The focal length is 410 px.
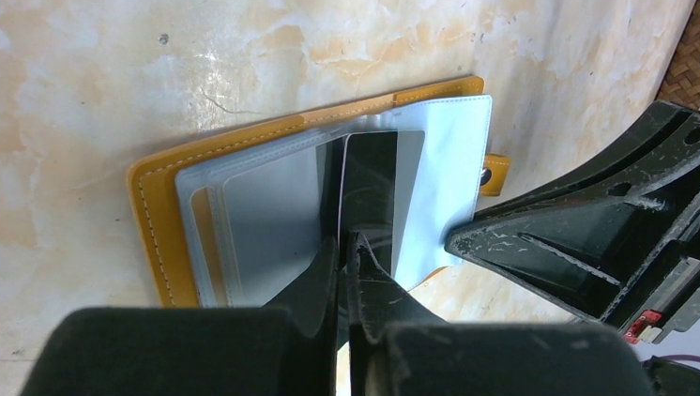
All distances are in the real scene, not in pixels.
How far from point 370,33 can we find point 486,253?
12.3 centimetres

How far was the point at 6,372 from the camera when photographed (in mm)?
103

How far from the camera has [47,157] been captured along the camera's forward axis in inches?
3.68

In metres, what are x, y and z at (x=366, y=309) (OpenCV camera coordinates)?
(0.003, 0.022, 0.082)

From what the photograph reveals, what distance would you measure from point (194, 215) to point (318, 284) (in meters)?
0.047

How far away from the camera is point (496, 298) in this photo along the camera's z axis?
304 mm

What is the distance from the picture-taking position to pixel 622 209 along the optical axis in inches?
7.16

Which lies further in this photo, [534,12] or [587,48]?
[587,48]

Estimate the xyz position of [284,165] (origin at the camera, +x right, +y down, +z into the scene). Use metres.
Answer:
(-0.022, -0.011, 0.134)

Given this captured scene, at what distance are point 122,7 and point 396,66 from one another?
0.096 meters

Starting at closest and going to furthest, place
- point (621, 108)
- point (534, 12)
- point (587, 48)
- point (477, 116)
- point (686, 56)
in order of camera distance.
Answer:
point (477, 116) → point (534, 12) → point (587, 48) → point (621, 108) → point (686, 56)

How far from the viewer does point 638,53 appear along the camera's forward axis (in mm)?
333

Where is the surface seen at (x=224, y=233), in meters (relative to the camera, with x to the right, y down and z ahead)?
(-0.040, 0.011, 0.128)

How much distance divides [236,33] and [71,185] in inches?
2.31

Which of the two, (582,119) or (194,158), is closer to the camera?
(194,158)

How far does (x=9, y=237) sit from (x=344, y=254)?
0.094 metres

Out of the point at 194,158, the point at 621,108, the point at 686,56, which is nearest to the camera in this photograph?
the point at 194,158

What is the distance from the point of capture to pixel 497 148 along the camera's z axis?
9.06 inches

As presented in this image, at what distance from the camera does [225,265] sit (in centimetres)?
13.1

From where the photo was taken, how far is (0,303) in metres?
0.097

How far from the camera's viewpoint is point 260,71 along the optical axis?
0.398ft

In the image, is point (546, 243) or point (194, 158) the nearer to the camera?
point (194, 158)

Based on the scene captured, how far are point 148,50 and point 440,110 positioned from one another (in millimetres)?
113
